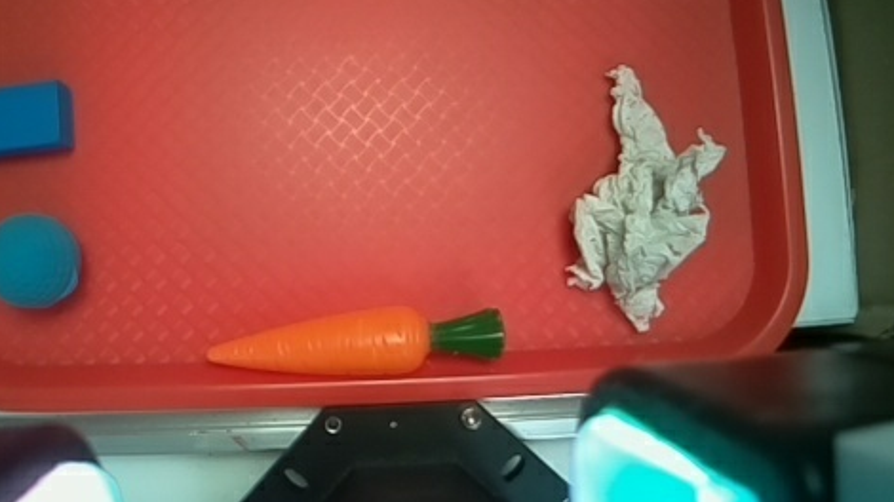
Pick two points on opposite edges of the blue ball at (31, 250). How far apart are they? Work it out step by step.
True span ≈ 4.0 cm
Endpoints: (31, 215), (31, 308)
Apparent span = 308 - 215 = 93 px
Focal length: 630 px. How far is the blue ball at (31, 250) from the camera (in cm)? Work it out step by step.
Distance = focal length · true span / apparent span = 630 · 4.0 / 93 = 27.1 cm
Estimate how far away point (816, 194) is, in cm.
30.0
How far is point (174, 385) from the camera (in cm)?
27.3
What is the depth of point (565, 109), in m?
0.30
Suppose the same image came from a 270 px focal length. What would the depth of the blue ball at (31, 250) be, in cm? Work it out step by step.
Distance = focal length · true span / apparent span = 270 · 4.0 / 93 = 11.6 cm
